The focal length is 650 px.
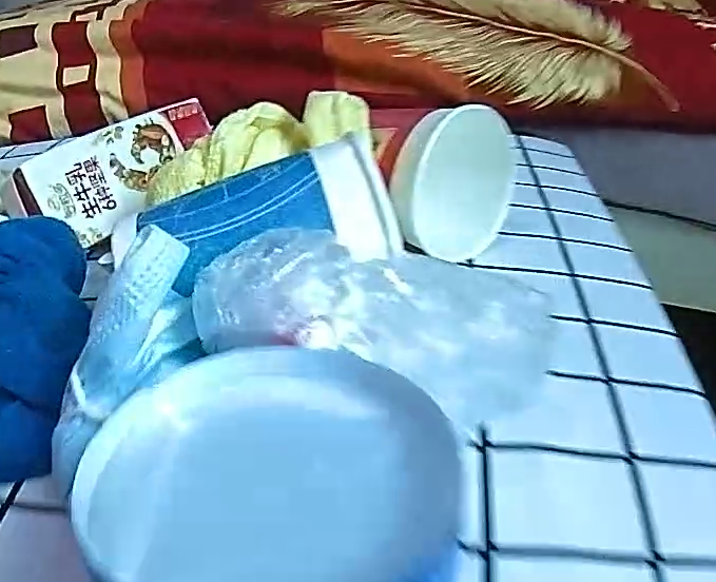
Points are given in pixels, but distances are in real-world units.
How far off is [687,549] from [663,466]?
3.2cm

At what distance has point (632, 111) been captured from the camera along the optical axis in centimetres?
50.2

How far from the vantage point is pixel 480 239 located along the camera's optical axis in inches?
11.50

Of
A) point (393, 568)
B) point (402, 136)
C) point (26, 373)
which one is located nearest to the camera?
point (393, 568)

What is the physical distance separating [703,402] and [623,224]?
0.412m

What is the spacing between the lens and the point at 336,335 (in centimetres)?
15.2

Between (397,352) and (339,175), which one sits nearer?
(397,352)

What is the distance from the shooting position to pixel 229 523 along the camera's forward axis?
9.7 centimetres

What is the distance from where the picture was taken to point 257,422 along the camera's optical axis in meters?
0.119

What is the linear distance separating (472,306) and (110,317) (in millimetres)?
93

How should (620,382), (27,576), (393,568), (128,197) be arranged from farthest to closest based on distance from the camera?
1. (128,197)
2. (620,382)
3. (27,576)
4. (393,568)

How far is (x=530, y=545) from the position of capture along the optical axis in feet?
0.491

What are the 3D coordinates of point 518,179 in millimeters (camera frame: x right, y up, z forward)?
(96, 71, 387)

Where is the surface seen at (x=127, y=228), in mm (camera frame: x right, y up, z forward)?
(-72, 23, 197)

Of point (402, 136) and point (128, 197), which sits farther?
point (128, 197)

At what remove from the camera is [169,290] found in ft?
0.524

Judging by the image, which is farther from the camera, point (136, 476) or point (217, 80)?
point (217, 80)

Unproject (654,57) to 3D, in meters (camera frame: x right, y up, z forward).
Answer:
(0.252, 0.219, 0.501)

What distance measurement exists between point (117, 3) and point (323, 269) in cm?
58.5

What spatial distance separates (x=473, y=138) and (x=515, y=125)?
0.269 metres

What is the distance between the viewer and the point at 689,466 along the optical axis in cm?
17.4

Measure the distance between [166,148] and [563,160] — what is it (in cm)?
26.2

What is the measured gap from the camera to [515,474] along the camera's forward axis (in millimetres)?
171
